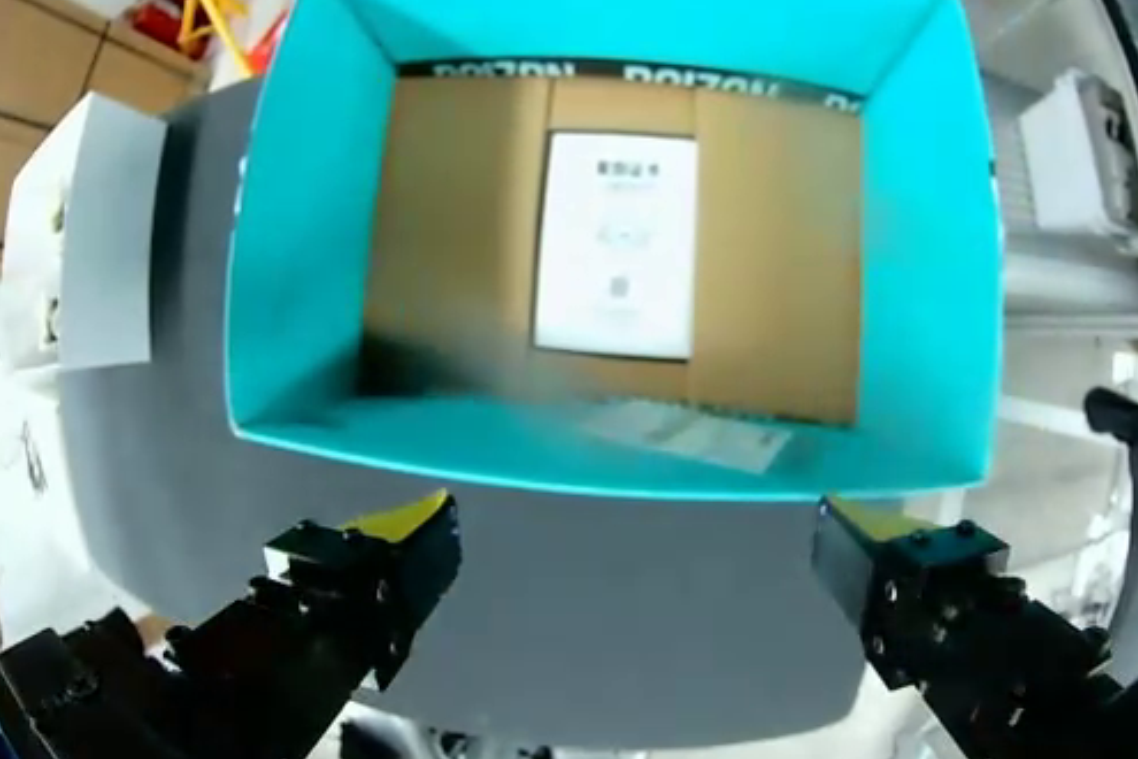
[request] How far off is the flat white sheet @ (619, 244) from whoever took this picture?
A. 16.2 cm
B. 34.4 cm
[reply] B
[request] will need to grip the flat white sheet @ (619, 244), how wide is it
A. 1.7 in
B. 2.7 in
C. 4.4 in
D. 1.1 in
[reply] C
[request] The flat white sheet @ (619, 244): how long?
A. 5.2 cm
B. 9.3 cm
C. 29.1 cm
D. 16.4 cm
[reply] D
